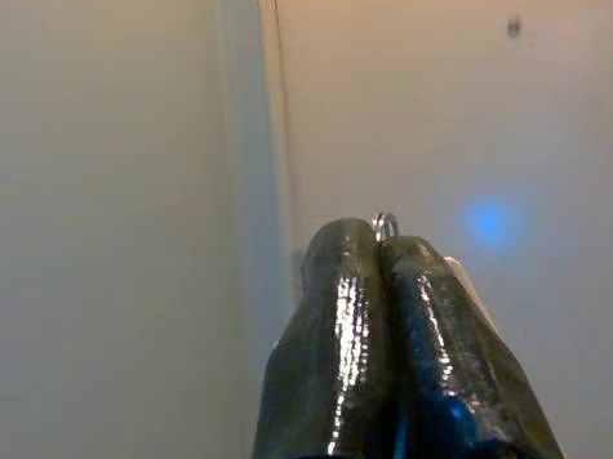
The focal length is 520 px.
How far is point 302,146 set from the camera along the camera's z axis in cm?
93.2

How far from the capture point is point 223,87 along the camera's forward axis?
91.1 centimetres

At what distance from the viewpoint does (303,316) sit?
70 mm

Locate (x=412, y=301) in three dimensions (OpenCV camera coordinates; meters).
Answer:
(0.014, 0.009, 0.068)

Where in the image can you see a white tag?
(470, 289)

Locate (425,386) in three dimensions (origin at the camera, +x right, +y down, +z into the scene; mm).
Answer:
(14, 18, 61)

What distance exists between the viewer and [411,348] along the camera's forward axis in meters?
0.063

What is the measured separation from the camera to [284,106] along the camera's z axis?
3.062 ft

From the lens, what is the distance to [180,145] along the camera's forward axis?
853mm

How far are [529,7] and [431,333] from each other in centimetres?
100.3

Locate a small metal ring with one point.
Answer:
[385,226]

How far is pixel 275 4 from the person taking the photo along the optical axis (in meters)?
0.933

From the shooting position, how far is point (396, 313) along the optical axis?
2.71 inches
